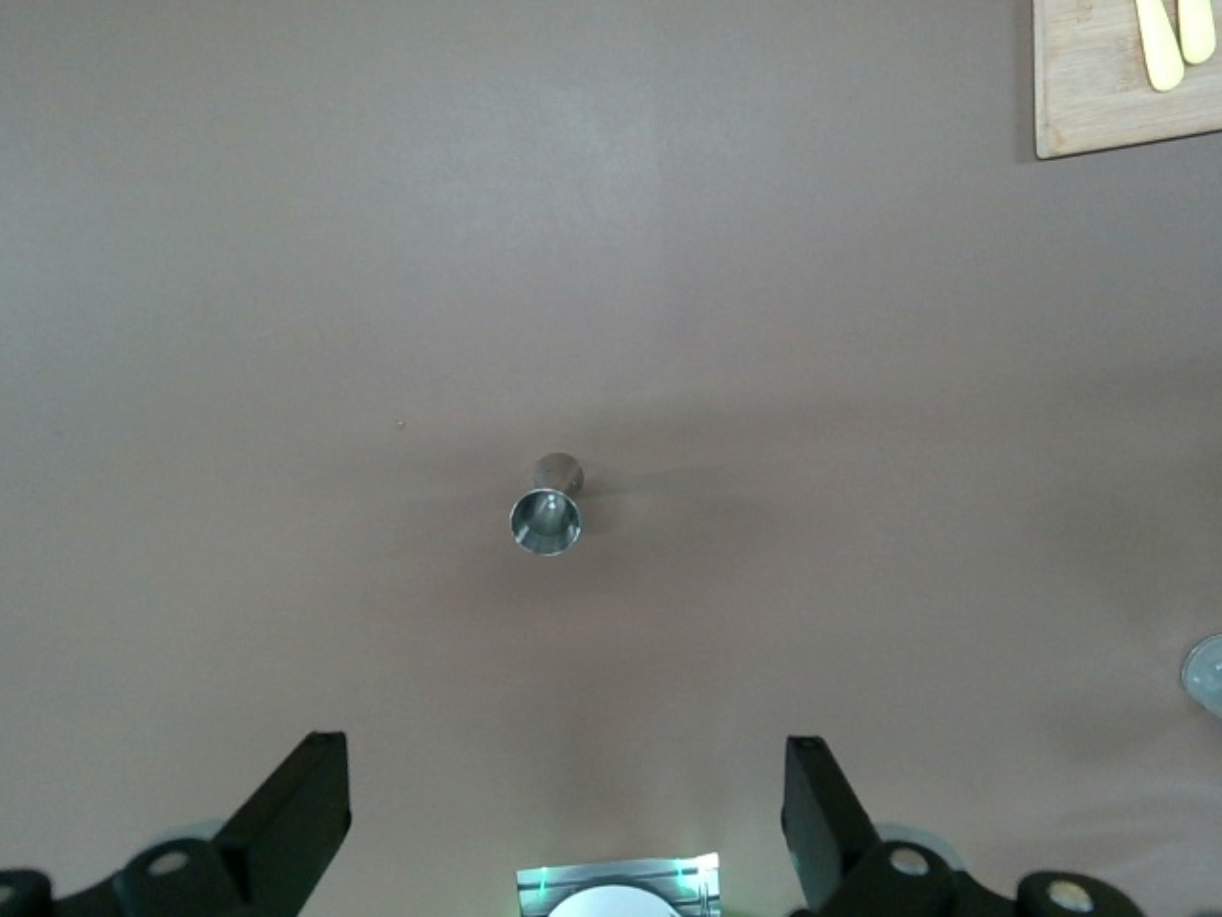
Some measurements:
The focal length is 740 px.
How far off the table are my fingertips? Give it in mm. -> 445 mm.
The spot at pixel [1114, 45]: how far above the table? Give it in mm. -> 19 mm.
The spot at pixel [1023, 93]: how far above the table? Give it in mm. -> 0 mm.
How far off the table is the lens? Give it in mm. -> 587 mm.
